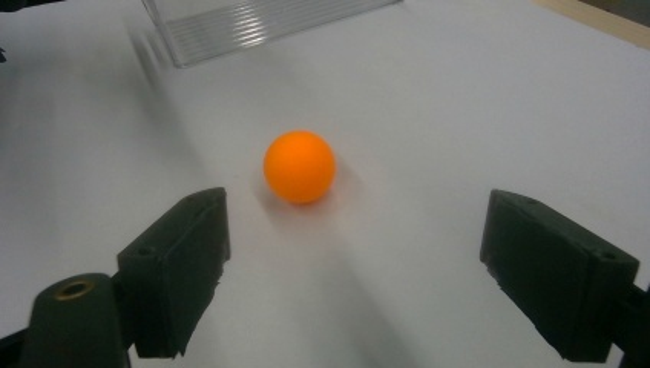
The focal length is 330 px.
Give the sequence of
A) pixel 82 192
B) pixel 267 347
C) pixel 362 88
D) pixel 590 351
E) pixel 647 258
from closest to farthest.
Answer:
pixel 590 351 < pixel 267 347 < pixel 647 258 < pixel 82 192 < pixel 362 88

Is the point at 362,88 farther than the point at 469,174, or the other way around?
the point at 362,88

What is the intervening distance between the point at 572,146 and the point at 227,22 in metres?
0.325

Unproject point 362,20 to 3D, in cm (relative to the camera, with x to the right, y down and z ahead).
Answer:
(3.9, -16.6, 33.8)

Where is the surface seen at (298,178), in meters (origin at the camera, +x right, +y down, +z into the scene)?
(-0.014, -0.003, 0.175)

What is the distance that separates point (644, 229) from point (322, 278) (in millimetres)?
181

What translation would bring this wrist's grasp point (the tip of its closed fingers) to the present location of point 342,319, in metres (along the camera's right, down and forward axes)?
(0.000, 0.058, 0.046)

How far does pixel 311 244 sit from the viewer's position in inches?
7.21

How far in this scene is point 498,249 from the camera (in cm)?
9.1

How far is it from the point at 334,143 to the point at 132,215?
134 mm

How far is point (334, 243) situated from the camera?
184 mm

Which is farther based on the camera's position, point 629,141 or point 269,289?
point 629,141

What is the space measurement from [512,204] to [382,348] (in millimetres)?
97

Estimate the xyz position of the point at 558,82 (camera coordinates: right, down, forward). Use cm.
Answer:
(19.0, -8.3, 26.8)

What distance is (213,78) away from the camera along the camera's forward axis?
28.2 centimetres

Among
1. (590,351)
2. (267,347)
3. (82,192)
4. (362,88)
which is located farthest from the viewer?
(362,88)

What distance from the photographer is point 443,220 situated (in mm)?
191

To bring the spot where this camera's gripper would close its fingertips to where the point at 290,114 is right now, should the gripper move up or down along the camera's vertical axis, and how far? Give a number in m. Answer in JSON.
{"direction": "up", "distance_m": 0.059}

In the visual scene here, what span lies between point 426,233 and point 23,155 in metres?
0.275

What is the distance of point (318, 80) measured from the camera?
27.7 cm

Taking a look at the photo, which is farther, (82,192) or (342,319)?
(82,192)

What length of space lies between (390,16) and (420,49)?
68 millimetres

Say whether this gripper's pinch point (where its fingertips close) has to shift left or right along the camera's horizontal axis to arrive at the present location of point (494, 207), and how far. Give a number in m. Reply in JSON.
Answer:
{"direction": "right", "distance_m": 0.038}

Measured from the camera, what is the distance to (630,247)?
0.178m

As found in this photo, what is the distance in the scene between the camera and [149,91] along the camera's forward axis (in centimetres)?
27.3

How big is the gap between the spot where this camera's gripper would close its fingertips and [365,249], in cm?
7.5

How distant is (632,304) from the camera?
0.064 m
